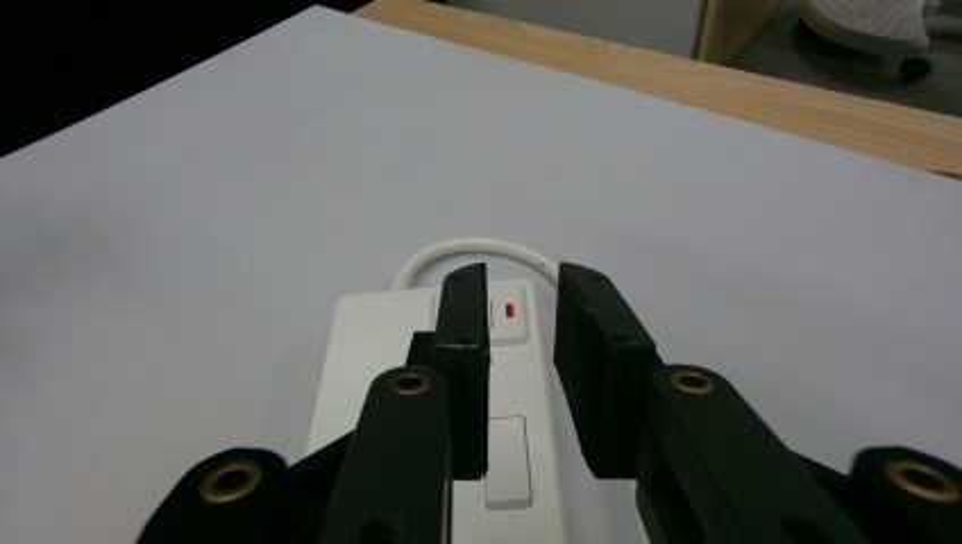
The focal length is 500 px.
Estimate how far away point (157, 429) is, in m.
0.208
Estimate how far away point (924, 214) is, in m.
0.236
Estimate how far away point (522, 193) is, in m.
0.282
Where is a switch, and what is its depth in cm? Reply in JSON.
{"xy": [509, 470], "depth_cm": 15.5}
